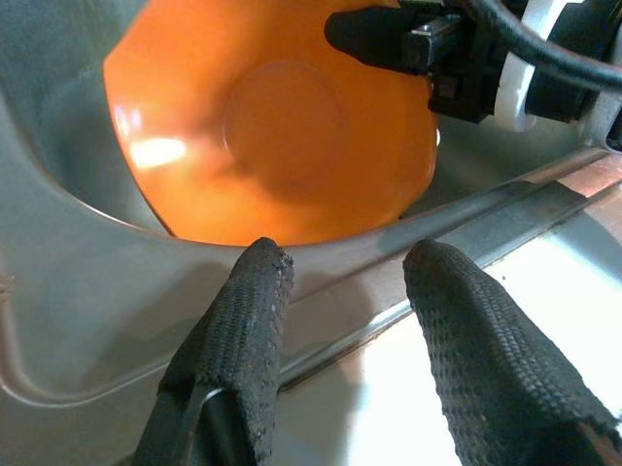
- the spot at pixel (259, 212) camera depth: 26 centimetres
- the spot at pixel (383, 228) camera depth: 15 centimetres
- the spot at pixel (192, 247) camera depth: 13 centimetres
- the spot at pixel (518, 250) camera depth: 16 centimetres
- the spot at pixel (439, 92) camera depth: 17 centimetres
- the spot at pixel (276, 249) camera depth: 10 centimetres
